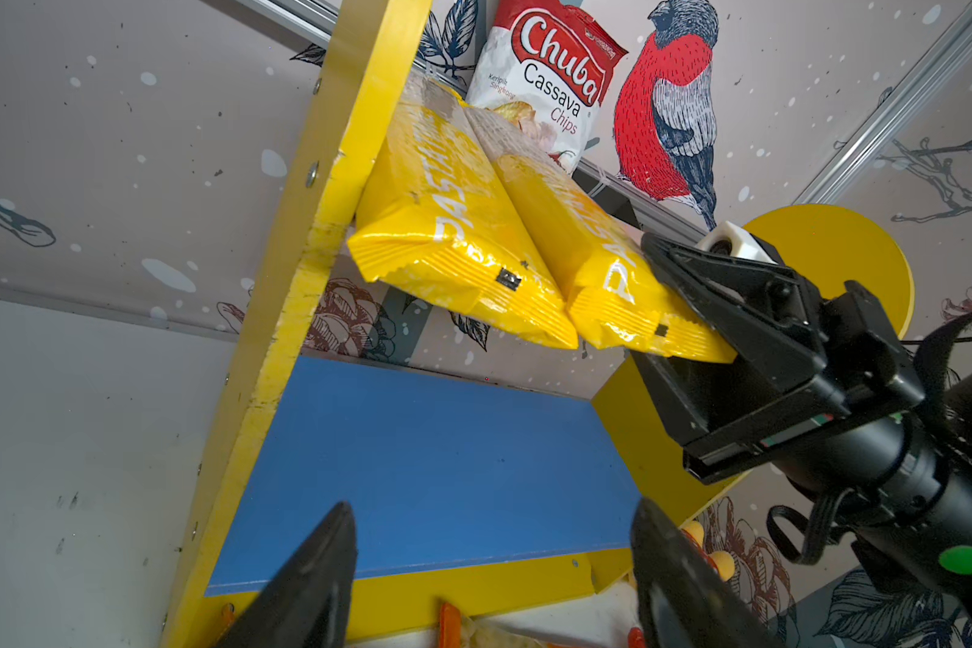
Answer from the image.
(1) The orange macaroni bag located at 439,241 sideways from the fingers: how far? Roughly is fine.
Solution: left: 14 millimeters
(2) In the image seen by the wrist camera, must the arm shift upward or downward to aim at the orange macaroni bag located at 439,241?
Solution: up
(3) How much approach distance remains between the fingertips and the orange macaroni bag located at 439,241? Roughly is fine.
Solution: approx. 50 millimeters
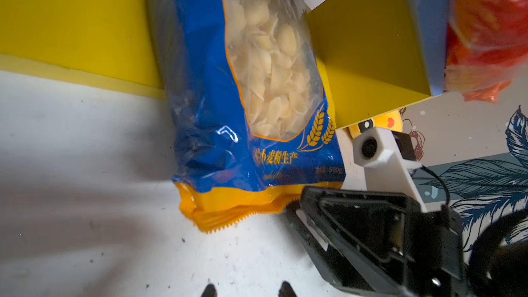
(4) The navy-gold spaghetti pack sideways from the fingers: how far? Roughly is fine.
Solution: right: 16 millimeters
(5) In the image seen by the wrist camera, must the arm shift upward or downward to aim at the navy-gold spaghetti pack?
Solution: up
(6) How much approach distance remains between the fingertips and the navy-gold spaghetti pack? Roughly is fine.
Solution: approx. 97 millimeters
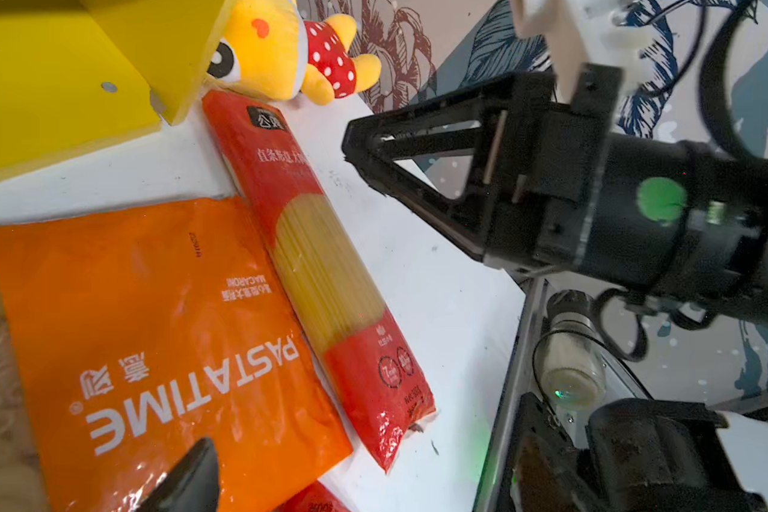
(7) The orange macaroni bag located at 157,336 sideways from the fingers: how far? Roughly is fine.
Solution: left: 101 millimeters
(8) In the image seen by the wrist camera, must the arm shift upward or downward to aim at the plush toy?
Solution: up
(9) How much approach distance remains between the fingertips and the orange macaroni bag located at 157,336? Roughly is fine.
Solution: approx. 96 millimeters
